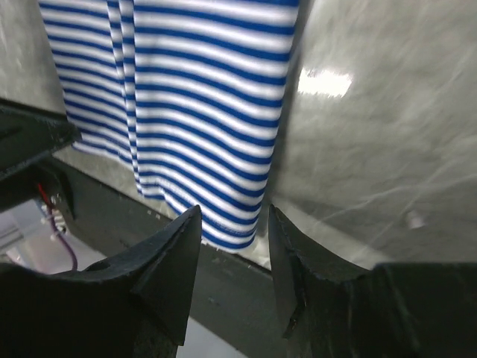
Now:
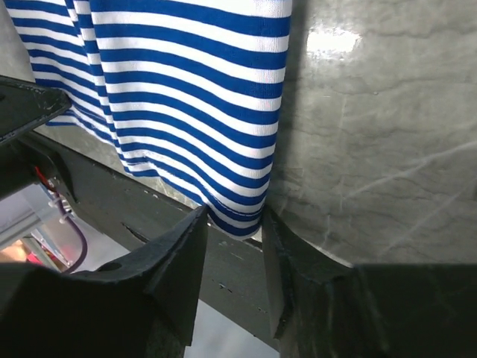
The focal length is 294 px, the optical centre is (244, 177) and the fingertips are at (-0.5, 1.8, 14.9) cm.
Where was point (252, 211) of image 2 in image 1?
[246, 230]
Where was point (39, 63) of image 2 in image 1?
[72, 98]
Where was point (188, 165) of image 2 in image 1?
[191, 192]
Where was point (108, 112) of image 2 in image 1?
[134, 144]
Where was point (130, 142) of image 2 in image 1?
[146, 170]
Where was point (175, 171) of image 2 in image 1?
[179, 196]
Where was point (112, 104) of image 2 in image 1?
[138, 138]
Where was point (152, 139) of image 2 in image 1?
[167, 169]
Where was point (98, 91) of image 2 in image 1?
[128, 127]
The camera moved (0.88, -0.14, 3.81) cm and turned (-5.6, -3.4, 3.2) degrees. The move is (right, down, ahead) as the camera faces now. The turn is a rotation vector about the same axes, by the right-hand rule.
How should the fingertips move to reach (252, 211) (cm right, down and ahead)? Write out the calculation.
Match in image 1: (246, 230)
Lens distortion: small
With the camera's turn undone = (246, 230) rotated by (5.6, 3.4, -3.2) degrees = (265, 200)
Disparity in x = 265 - 252 = 13 px
Pixels from centre = 265 - 244 = 21 px
Depth = (focal length * move right - pixels from centre * move ahead) / disparity = (294 * 0.88 - 21 * 3.81) / 13 = (258.72 - 80.01) / 13 = 178.71 / 13 = 13.7 cm
Right of the camera = (x - centre x) * depth / focal length = (252 - 244) * 13.7 / 294 = 0.4 cm
Down from the camera = (y - centre y) * depth / focal length = (211 - 177) * 13.7 / 294 = 1.6 cm
Offset = (right, down, depth) - fingertips = (0.4, 1.6, 13.7) - (-0.5, 1.8, 14.9) = (0.9, -0.2, -1.2) cm
Is that point where the fingertips would close? maybe
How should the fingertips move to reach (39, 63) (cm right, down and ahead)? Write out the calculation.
Match in image 1: (72, 98)
Lens distortion: small
With the camera's turn undone = (72, 98) rotated by (5.6, 3.4, -3.2) degrees = (85, 79)
Disparity in x = 85 - 39 = 46 px
Pixels from centre = 85 - 244 = -159 px
Depth = (focal length * move right - pixels from centre * move ahead) / disparity = (294 * 0.88 - (-159) * 3.81) / 46 = (258.72 - (-605.79)) / 46 = 864.51 / 46 = 18.8 cm
Right of the camera: about -13.3 cm
Down from the camera: about -7.4 cm
Offset = (right, down, depth) - fingertips = (-13.3, -7.4, 18.8) - (-0.5, 1.8, 14.9) = (-12.8, -9.2, 3.9) cm
Is that point where the fingertips would close? no
